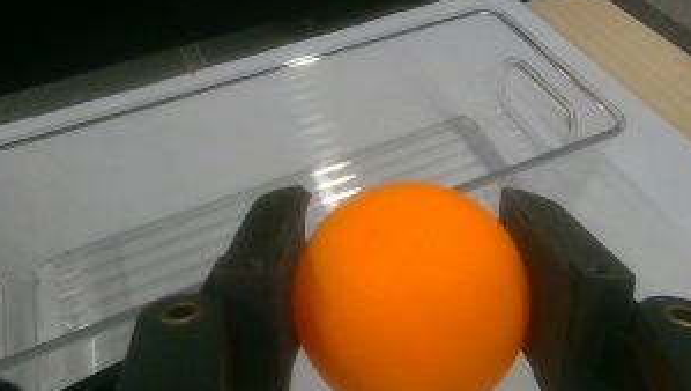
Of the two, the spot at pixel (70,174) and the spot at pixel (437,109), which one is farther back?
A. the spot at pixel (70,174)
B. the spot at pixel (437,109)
B
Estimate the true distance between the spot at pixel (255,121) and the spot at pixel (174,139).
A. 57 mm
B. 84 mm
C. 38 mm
C
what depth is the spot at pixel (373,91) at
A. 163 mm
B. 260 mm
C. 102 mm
B
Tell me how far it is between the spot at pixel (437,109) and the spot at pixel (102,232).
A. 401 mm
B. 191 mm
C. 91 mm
B
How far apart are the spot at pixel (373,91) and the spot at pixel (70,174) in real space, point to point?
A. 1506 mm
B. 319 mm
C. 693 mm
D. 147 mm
D
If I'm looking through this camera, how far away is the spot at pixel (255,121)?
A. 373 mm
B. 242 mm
B
